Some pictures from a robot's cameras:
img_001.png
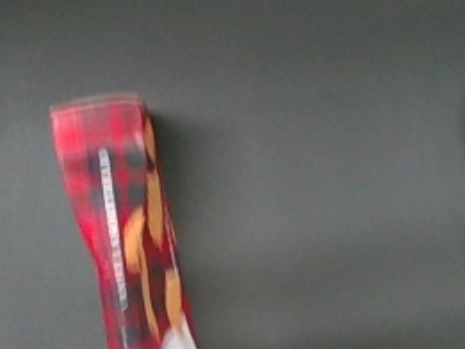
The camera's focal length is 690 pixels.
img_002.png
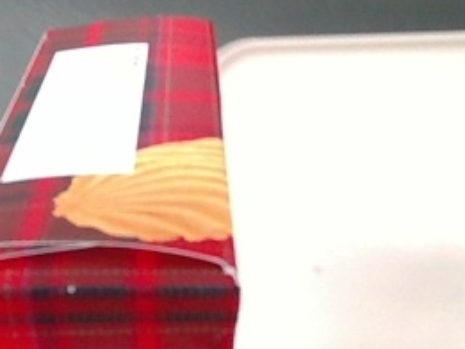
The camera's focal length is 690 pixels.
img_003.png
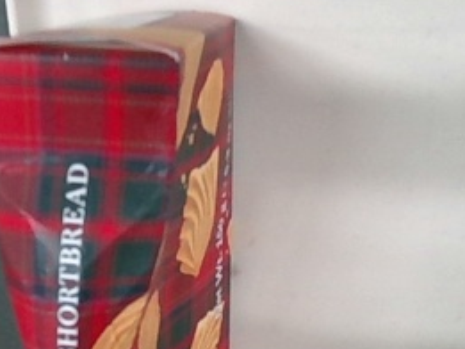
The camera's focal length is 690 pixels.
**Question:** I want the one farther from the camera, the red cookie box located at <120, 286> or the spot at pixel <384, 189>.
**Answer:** The spot at pixel <384, 189>

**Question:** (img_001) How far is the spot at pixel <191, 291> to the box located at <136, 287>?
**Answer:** ~0.10 meters

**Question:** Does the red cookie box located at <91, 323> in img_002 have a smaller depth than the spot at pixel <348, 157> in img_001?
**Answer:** Yes

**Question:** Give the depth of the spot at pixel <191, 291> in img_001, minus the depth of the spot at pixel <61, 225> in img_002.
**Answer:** 0.31 meters

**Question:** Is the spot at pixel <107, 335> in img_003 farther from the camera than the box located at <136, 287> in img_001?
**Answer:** No

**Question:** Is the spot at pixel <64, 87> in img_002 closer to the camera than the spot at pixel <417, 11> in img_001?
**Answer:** Yes

